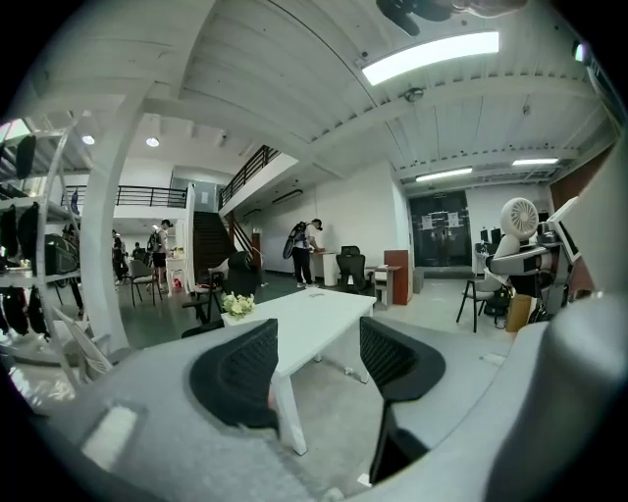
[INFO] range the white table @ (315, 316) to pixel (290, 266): 3.84 meters
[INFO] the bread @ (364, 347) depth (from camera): not visible
